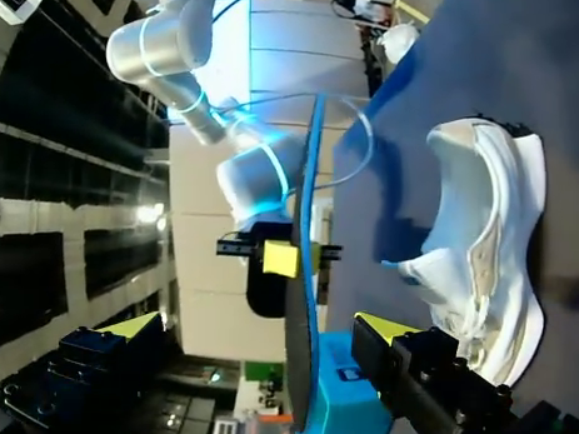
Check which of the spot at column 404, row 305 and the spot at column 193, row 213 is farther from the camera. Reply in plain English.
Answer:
In this photo, of the spot at column 404, row 305 and the spot at column 193, row 213, the more distant one is the spot at column 193, row 213.
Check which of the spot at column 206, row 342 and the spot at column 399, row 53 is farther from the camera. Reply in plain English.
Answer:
In this photo, of the spot at column 206, row 342 and the spot at column 399, row 53, the more distant one is the spot at column 206, row 342.
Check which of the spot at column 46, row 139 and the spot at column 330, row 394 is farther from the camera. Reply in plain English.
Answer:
In this photo, of the spot at column 46, row 139 and the spot at column 330, row 394, the more distant one is the spot at column 46, row 139.
